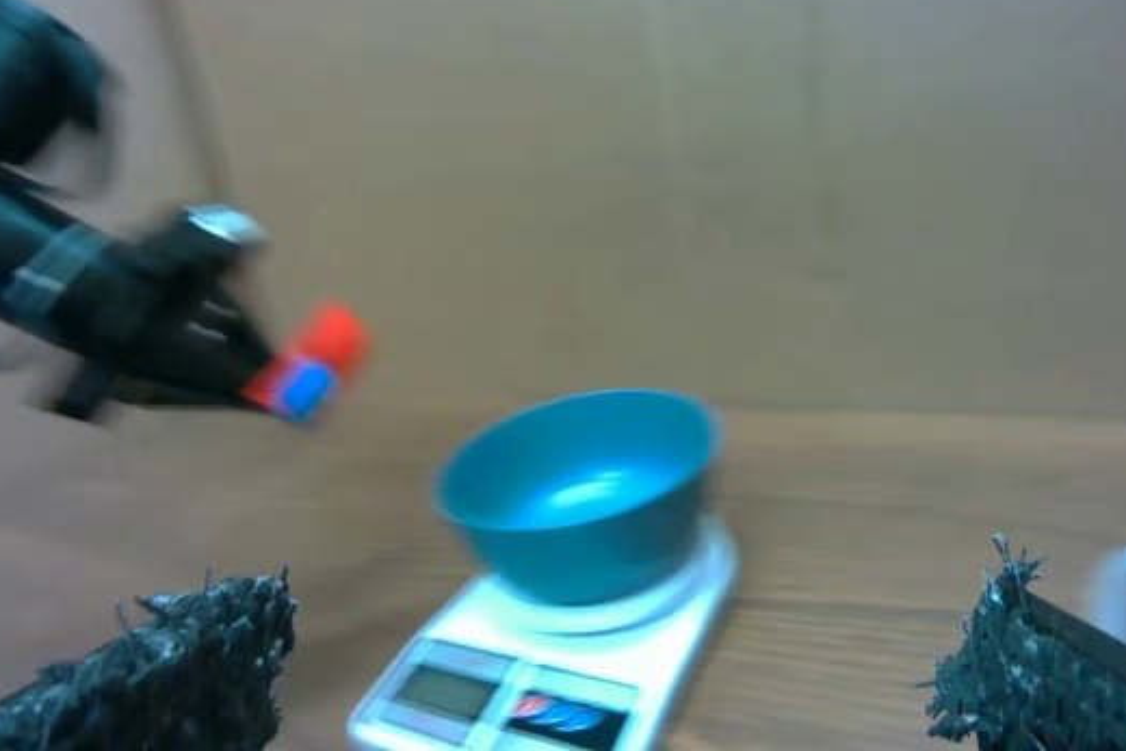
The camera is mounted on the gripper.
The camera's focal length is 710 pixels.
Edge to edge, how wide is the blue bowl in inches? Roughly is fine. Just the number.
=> 5
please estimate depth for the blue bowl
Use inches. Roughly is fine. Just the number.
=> 19
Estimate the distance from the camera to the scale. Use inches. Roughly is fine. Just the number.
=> 14
